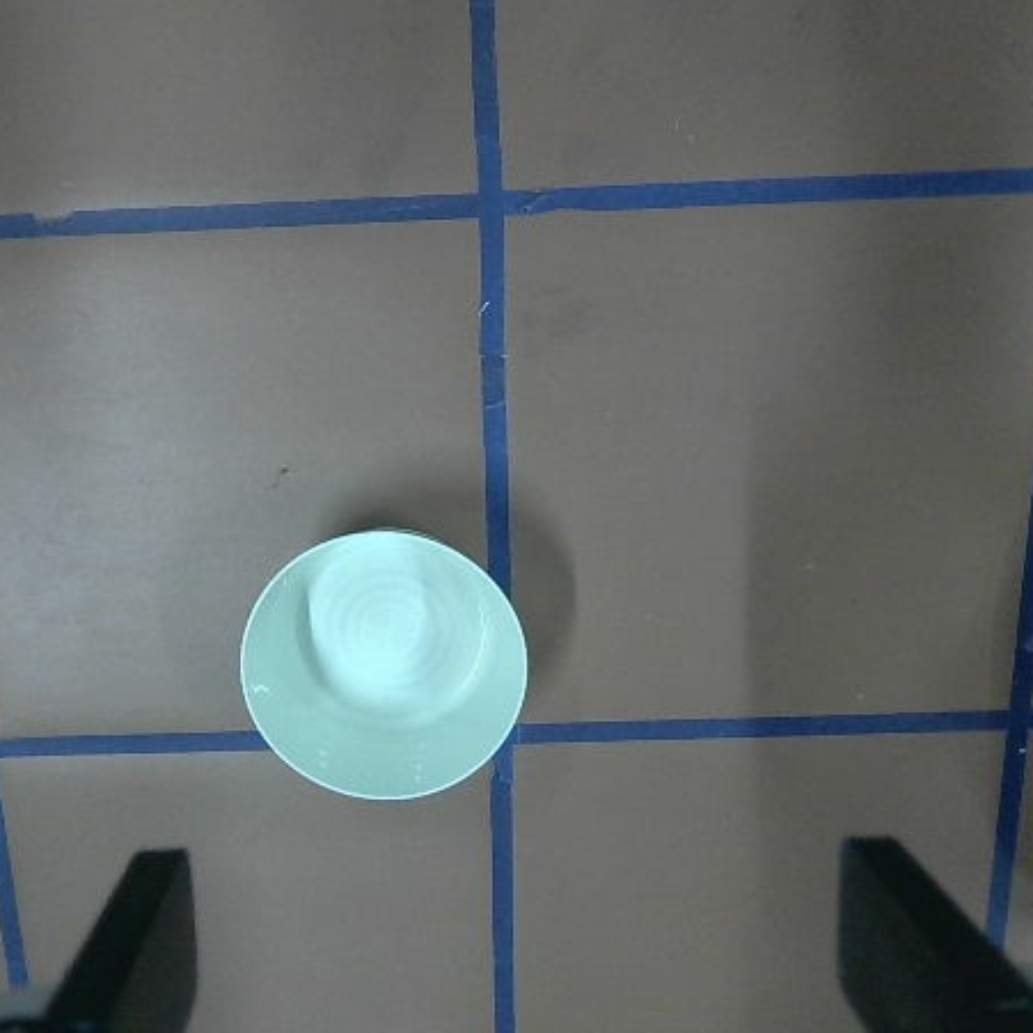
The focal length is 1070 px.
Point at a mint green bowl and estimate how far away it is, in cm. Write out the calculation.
Pixel: (383, 642)
Opposite edges: (241, 664), (525, 664)
Span in the image = 525 - 241 = 284 px
Physical span ≈ 11.8 cm
Depth = focal length × physical span / span in the image = 1070 × 11.8 / 284 = 44.5 cm
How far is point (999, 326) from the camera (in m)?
0.445
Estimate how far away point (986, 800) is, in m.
0.495
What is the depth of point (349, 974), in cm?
52.4
